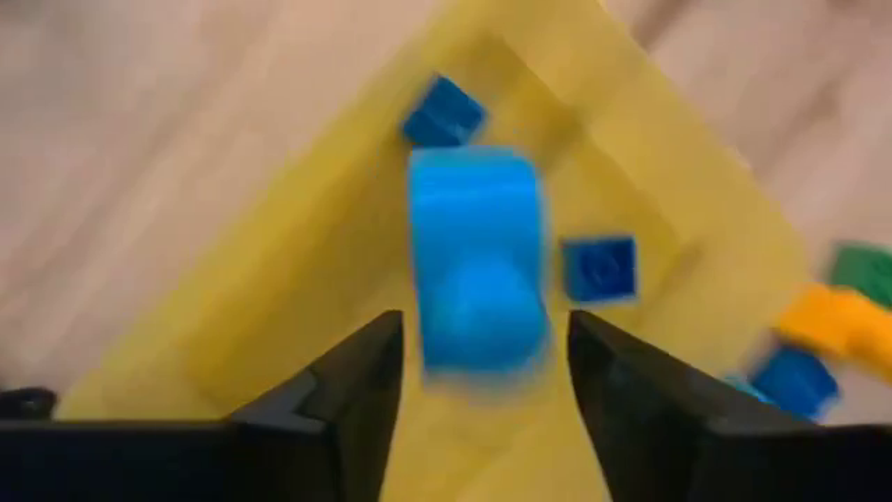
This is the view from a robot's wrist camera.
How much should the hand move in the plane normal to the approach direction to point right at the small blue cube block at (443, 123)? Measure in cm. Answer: Move the gripper 1.3 cm left and 4.1 cm up.
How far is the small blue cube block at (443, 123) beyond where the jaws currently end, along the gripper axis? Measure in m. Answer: Around 0.116 m to go.
